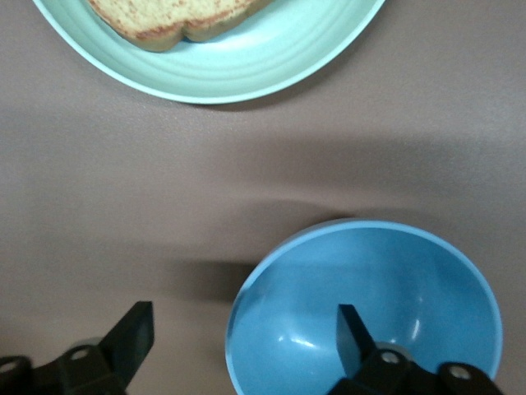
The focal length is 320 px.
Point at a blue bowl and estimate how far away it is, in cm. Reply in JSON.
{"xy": [386, 287], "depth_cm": 20.1}
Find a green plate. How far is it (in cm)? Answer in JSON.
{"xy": [272, 67], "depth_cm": 17.0}
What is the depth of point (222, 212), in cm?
20.2
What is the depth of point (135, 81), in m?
0.16
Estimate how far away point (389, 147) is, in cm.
18.9
